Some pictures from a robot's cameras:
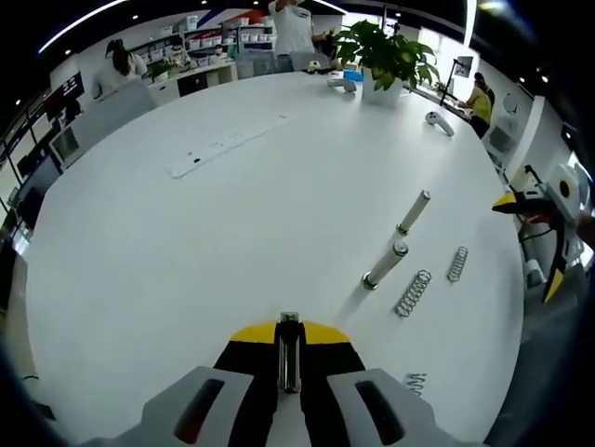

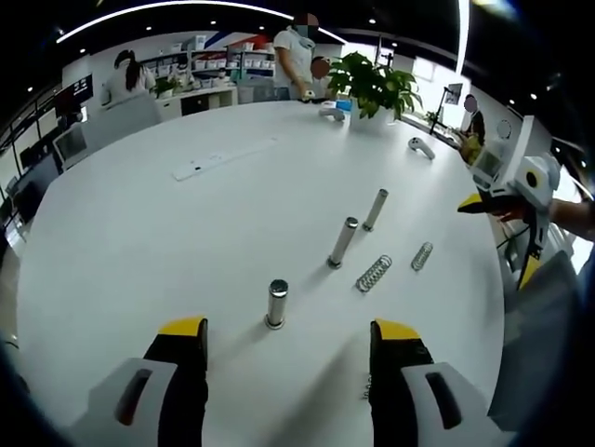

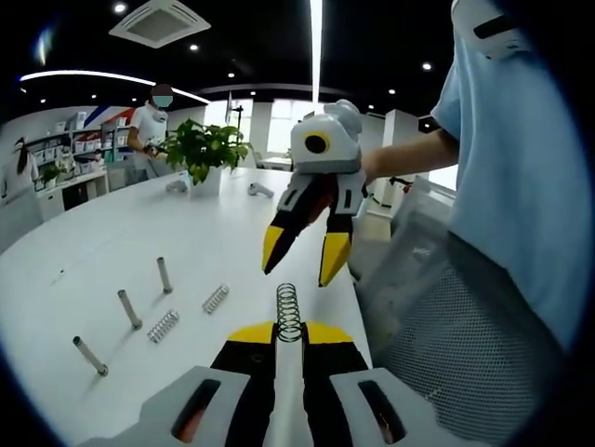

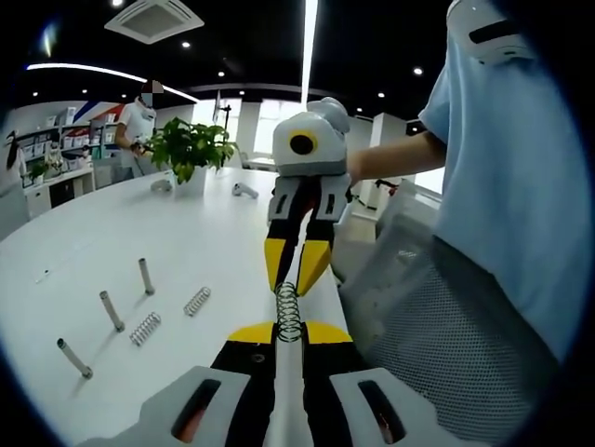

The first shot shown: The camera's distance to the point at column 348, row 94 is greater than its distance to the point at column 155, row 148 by eleven inches.
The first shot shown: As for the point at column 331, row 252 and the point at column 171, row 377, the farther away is the point at column 331, row 252.
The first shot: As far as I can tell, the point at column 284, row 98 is nineteen inches from the camera.
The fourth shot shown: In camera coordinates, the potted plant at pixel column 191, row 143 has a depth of twenty-four inches.
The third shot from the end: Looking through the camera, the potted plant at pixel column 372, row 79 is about nineteen inches away.
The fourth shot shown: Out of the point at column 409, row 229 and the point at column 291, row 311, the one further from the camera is the point at column 409, row 229.
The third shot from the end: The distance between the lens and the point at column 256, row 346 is five inches.
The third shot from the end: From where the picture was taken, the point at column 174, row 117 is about seventy-five inches away.
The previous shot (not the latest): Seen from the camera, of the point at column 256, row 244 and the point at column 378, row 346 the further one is the point at column 256, row 244.
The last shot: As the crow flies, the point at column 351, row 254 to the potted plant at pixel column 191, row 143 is thirty-eight inches.
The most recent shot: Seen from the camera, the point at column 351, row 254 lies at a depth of forty-two inches.
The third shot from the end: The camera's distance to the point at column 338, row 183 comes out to thirteen inches.
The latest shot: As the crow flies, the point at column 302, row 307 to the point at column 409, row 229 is eight inches.
